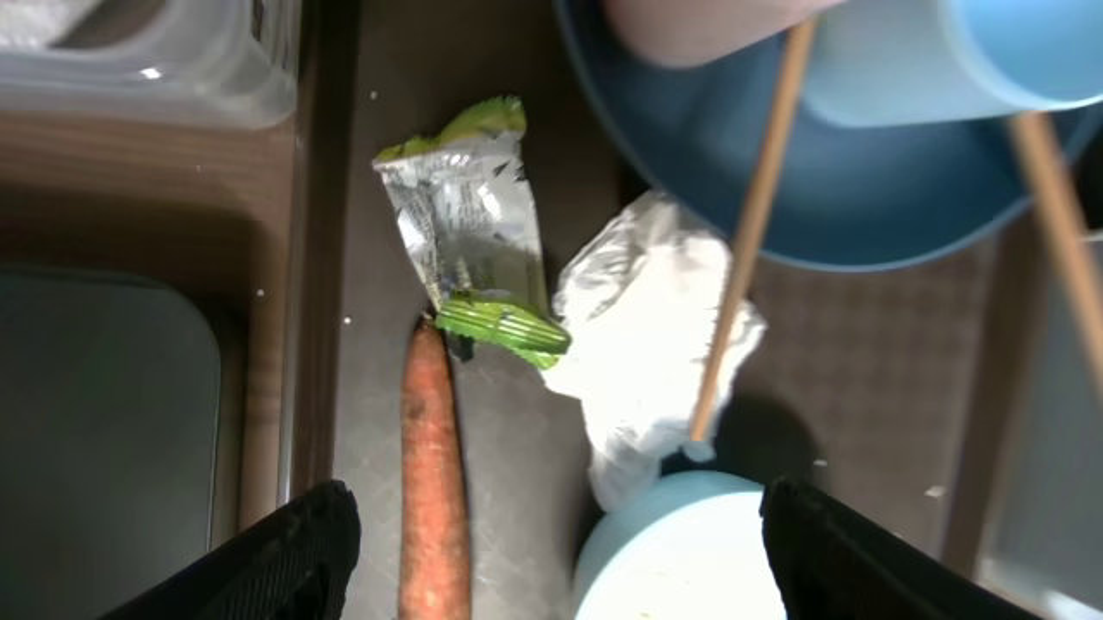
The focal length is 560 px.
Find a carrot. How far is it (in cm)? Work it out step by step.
Location: (435, 586)
Edges: (404, 470), (461, 470)
Apparent span = 461 − 404 = 57 px
Physical span ≈ 2.0 cm
Distance from the camera = focal length × physical span ÷ apparent span = 560 × 2.0 ÷ 57 = 19.6 cm
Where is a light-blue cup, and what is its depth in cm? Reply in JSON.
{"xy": [921, 61], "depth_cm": 15.0}
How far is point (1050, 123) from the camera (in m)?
0.193
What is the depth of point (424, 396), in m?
0.195
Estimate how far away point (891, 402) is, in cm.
24.6
